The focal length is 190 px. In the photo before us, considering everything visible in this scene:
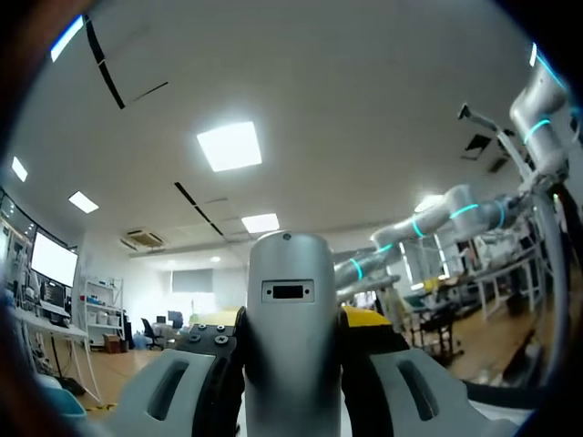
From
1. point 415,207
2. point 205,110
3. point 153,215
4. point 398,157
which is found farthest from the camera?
point 415,207

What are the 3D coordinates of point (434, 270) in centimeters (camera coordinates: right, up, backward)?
(344.6, -113.5, -384.4)

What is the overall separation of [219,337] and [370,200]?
3525 millimetres

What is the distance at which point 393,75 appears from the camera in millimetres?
1218

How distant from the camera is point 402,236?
71.2cm

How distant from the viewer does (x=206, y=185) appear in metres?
2.303

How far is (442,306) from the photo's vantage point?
1535mm

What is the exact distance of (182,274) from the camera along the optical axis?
15.337 ft

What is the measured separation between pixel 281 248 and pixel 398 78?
2081mm

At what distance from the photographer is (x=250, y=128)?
1.642 metres

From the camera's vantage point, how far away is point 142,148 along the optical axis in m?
1.479

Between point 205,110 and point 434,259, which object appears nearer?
point 205,110

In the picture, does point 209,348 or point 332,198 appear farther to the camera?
point 332,198

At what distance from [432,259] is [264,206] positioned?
4244 millimetres

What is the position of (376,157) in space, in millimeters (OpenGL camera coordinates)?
(1068, 899, -2301)

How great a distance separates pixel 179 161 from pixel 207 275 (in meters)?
3.710

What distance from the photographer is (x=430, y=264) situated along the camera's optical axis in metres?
3.930

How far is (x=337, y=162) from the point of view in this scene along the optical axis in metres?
2.332

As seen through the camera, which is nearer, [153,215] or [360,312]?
[360,312]

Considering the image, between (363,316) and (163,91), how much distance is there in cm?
193.6

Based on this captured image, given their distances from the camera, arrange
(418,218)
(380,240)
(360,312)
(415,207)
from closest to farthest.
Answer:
1. (360,312)
2. (418,218)
3. (380,240)
4. (415,207)

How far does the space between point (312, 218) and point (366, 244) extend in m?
2.267

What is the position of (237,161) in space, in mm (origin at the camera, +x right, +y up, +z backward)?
(-652, 709, -1988)
